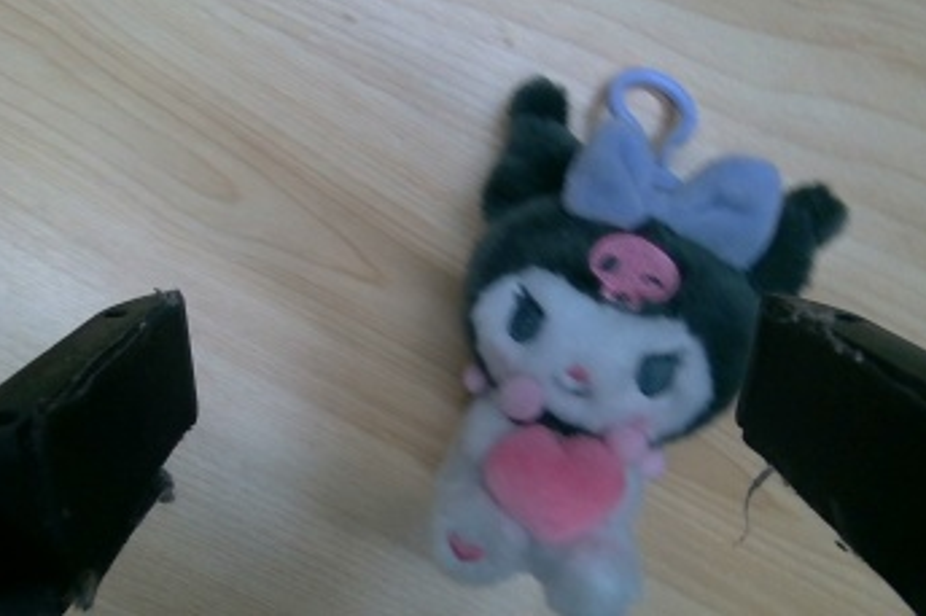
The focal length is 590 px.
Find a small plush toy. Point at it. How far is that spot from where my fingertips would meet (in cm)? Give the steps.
Where the fingertips would meet: at (459, 326), depth: about 11.2 cm
Small plush toy: at (631, 256), depth: about 13.4 cm
Ahead = object depth - fingertip depth = 13.4 - 11.2 = 2.2 cm
Right of the fingertips: about 4.1 cm
Down from the fingertips: about -1.5 cm
Distance = sqrt(ahead^2 + right^2 + down^2) = sqrt(2.2^2 + 4.1^2 + (-1.5)^2) = 4.9 cm
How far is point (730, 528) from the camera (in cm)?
18.7
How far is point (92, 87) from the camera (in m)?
0.166
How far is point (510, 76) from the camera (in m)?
0.173
